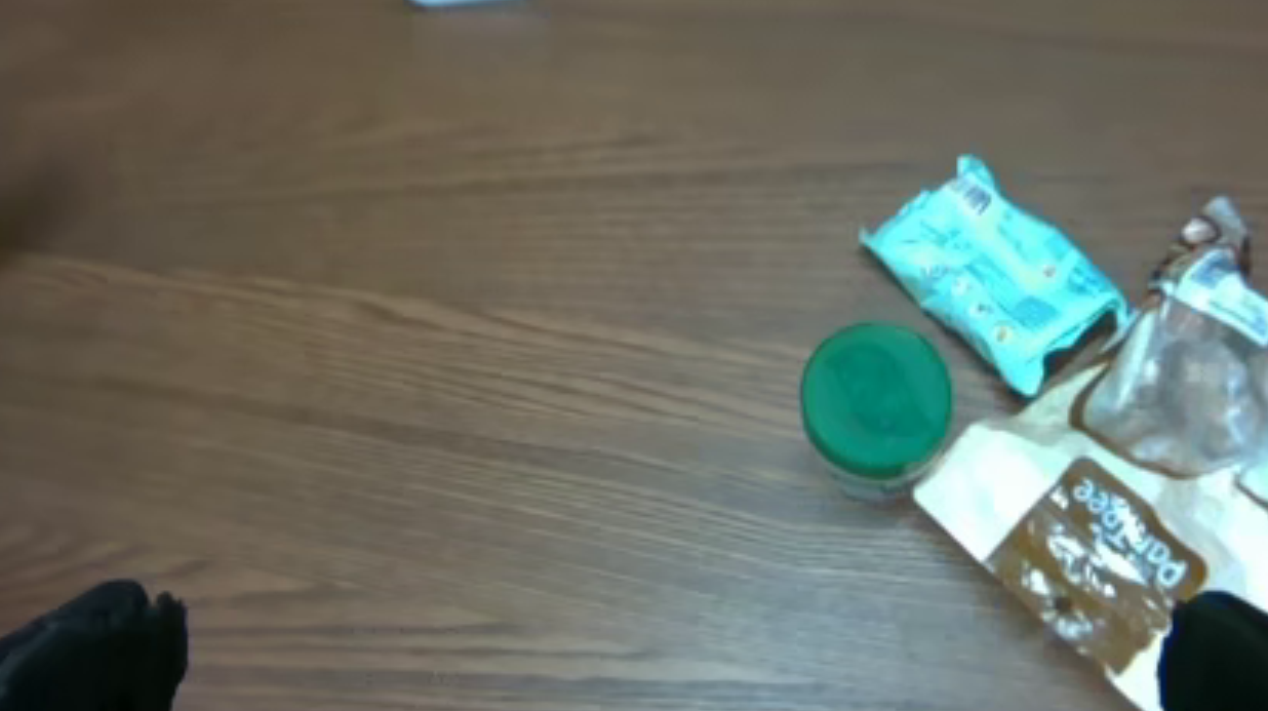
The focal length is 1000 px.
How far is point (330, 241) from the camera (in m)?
0.61
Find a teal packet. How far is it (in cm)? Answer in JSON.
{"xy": [983, 263], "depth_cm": 50.7}
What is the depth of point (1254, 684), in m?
0.08
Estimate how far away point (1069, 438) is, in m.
0.45
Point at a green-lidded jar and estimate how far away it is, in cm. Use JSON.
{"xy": [872, 380], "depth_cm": 43.3}
